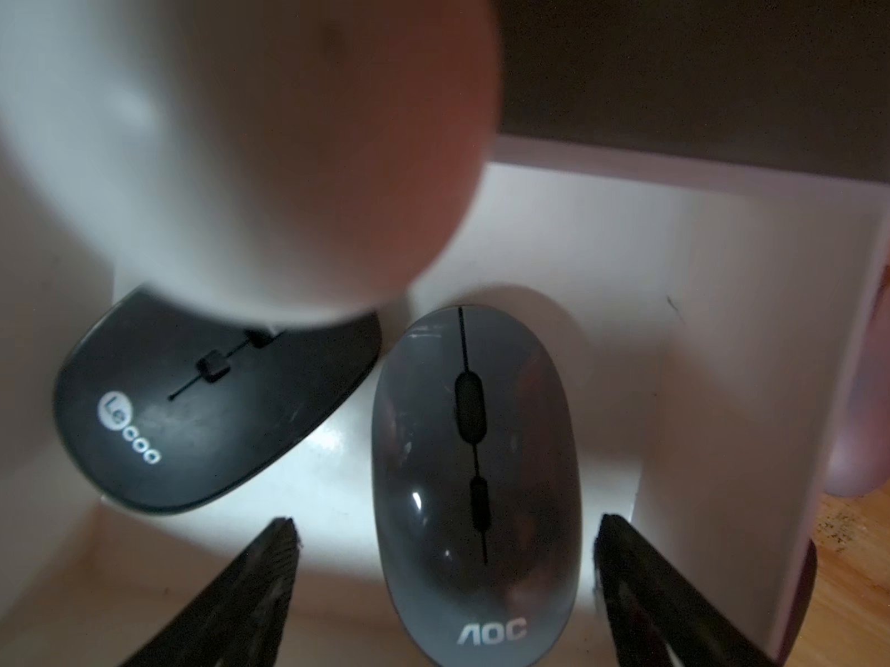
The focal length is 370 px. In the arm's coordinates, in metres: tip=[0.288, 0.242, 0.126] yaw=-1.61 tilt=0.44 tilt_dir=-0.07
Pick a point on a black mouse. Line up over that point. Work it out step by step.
Black mouse: pixel (173, 416)
Spot straight below the gripper: (452, 535)
Gap right in the image ≈ -0.073 m
Gap up in the image ≈ 0.028 m
Image right, in the arm's axes = (cos(yaw), sin(yaw)) = (cos(-1.61), sin(-1.61)) = (-0.039, -0.999)
Image up, in the arm's axes = (-sin(yaw), cos(yaw)) = (0.999, -0.039)
Move = gap right × image right + gap up × image up = -0.073 × (-0.039, -0.999) + 0.028 × (0.999, -0.039) = (0.031, 0.072) m
New position = tip + move = (0.288, 0.242) + (0.031, 0.072) = (0.319, 0.314) m
Length of the move = √(0.031² + 0.072²) = 0.078 m
Lined up before moving (within 0.02 m)? 0.078 ≥ 0.02, so no
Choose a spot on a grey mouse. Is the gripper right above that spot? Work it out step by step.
Grey mouse: pixel (475, 461)
Spot straight below the gripper: (452, 535)
Gap right in the image ≈ 0.006 m
Gap up in the image ≈ 0.017 m
Image right, in the arm's axes = (cos(yaw), sin(yaw)) = (cos(-1.61), sin(-1.61)) = (-0.039, -0.999)
Image up, in the arm's axes = (-sin(yaw), cos(yaw)) = (0.999, -0.039)
Move = gap right × image right + gap up × image up = 0.006 × (-0.039, -0.999) + 0.017 × (0.999, -0.039) = (0.017, -0.007) m
New position = tip + move = (0.288, 0.242) + (0.017, -0.007) = (0.305, 0.235) m
Length of the move = √(0.017² + (-0.007)²) = 0.018 m
Lined up (within 0.02 m)? 0.018 < 0.02, so yes
